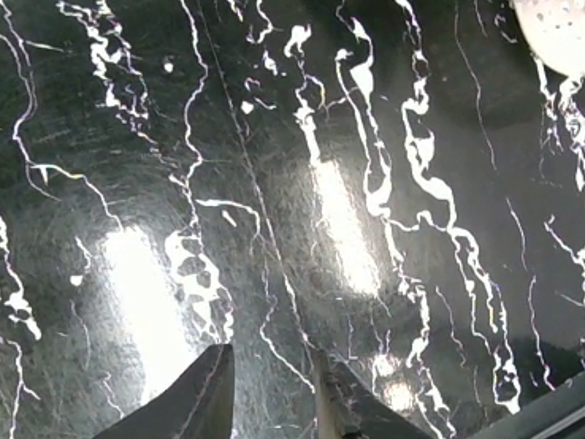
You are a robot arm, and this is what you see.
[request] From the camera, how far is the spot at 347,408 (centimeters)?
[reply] ~9.9 centimeters
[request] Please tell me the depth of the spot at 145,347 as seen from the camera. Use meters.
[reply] ~0.336 meters
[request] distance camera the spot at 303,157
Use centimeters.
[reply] ~37.8 centimeters
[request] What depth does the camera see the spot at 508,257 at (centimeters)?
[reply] ~43.9 centimeters
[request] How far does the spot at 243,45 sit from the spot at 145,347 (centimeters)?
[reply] ~18.1 centimeters
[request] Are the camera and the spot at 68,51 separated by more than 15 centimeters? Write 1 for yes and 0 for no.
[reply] 1
